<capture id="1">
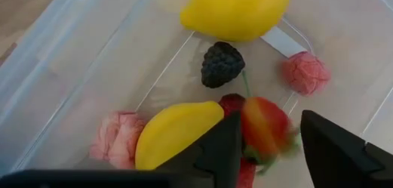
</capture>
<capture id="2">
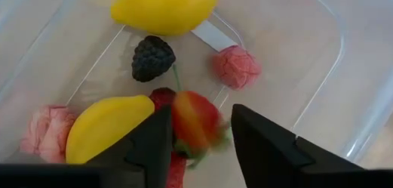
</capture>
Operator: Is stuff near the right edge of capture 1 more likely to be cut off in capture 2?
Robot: no
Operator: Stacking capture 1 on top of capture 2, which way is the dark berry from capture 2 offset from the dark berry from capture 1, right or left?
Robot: left
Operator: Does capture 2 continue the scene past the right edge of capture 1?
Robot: yes
